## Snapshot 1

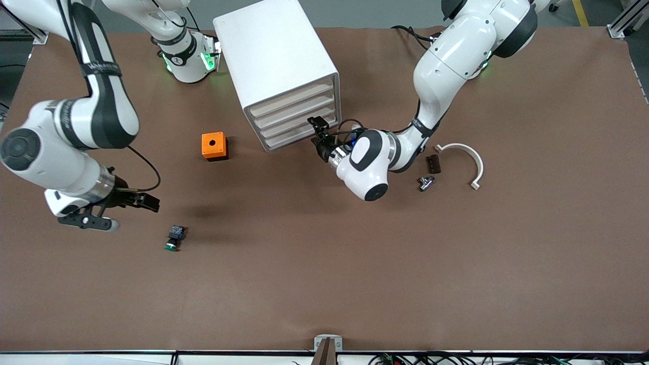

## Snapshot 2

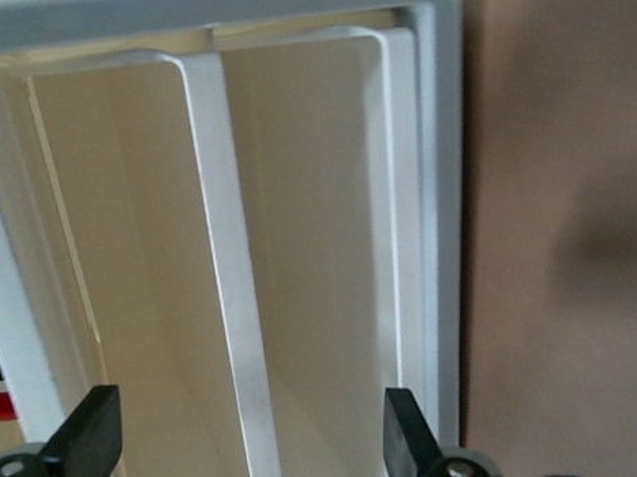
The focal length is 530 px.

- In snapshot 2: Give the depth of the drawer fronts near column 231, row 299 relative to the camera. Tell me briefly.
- It's 0.162 meters away.
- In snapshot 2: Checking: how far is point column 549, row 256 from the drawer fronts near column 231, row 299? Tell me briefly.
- It's about 0.102 meters.
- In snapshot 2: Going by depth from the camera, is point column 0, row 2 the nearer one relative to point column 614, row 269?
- yes
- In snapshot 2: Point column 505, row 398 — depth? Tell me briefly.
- Maybe 0.208 meters.
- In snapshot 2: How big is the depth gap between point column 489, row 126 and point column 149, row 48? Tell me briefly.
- By about 0.047 meters.
